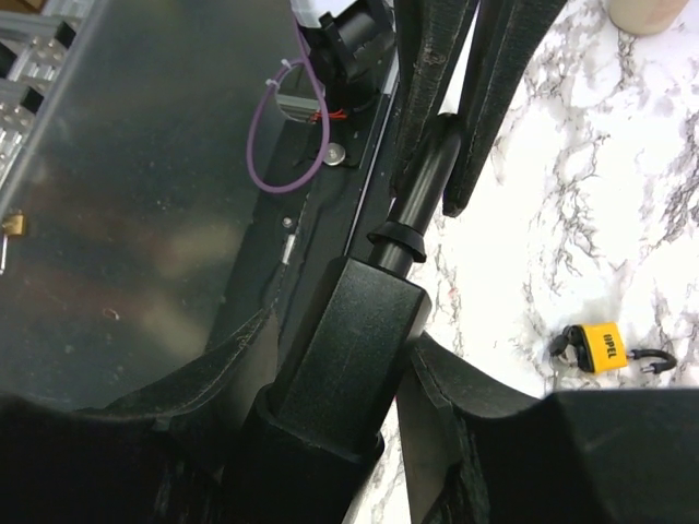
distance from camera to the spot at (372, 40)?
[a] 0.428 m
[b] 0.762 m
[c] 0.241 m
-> a
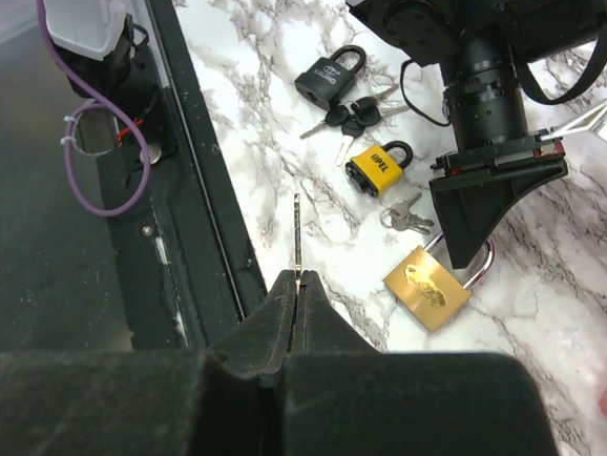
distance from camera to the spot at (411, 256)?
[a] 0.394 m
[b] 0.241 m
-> a
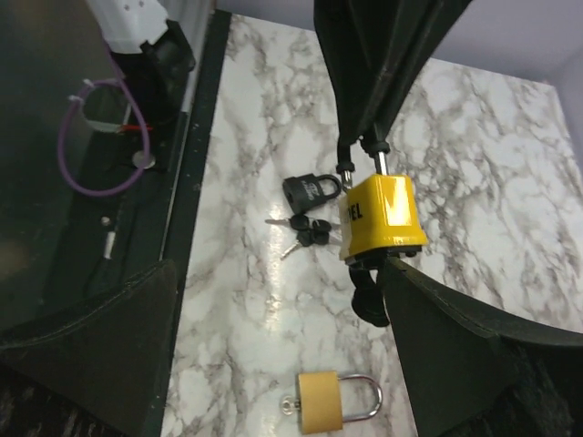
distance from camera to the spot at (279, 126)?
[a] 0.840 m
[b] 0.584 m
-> b
